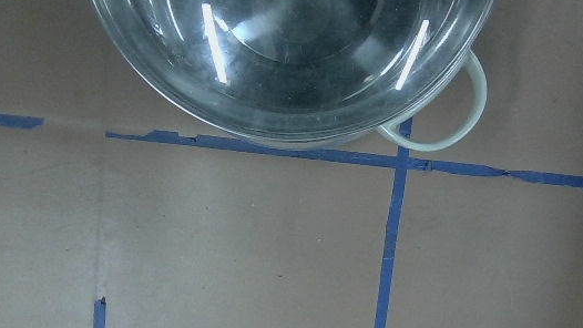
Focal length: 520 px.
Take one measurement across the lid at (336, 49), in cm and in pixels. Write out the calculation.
Real span ≈ 20.0 cm
Endpoints: (120, 49), (467, 49)
Span in the image = 467 - 120 = 347 px
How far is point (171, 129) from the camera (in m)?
0.428
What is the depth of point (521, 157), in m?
0.442
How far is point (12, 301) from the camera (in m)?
0.445
